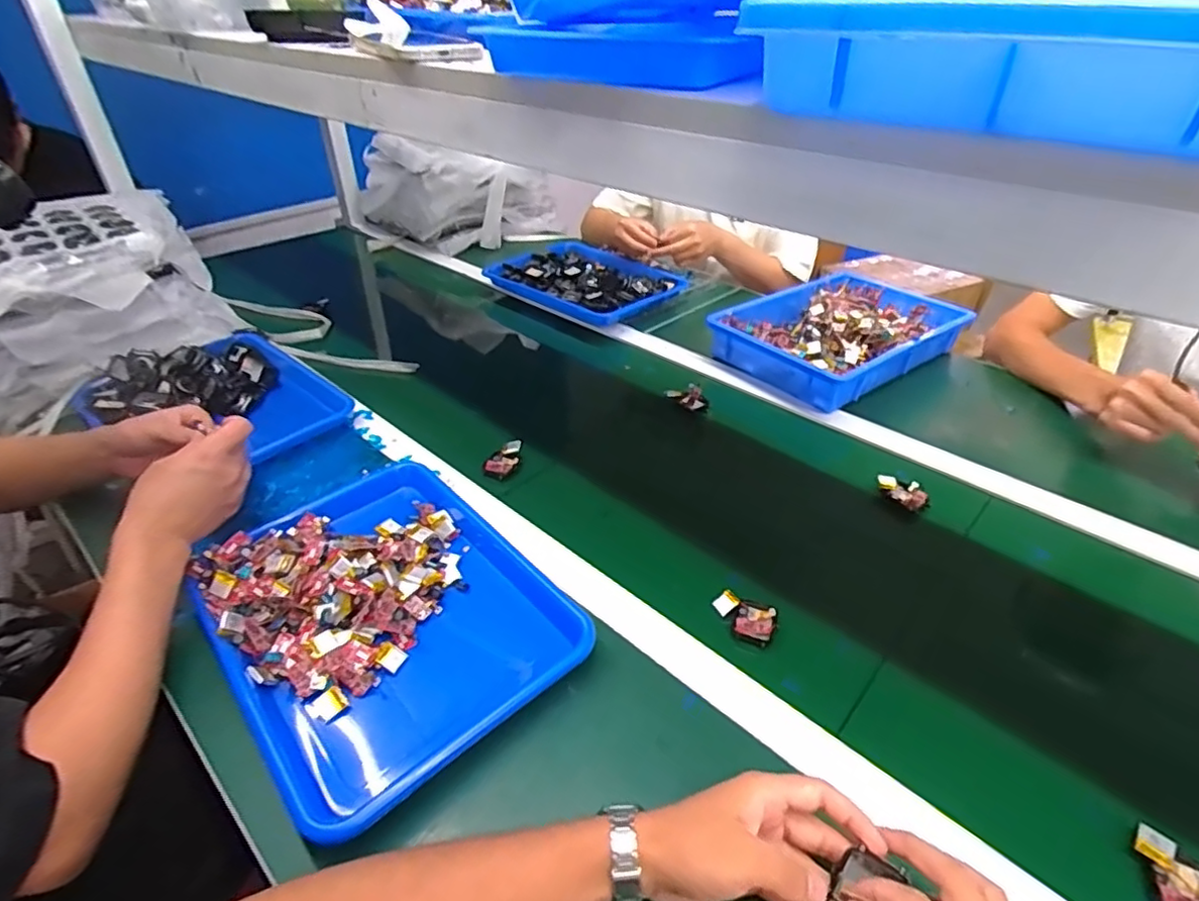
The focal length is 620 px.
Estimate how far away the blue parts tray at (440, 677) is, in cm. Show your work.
Endpoints: (296, 829), (581, 607)
Real size ≈ 33.5 cm
Size in pixels = √((581 − 296)² + (829 − 607)²) = 361 px
Distance = focal length × real size ÷ size in pixels = 620 × 33.5 ÷ 361 = 57.5 cm
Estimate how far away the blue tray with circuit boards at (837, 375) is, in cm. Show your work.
Endpoints: (754, 378), (971, 310)
Real size ≈ 36.1 cm
Size in pixels = √((971 − 754)² + (378 − 310)²) = 227 px
Distance = focal length × real size ÷ size in pixels = 620 × 36.1 ÷ 227 = 98.6 cm
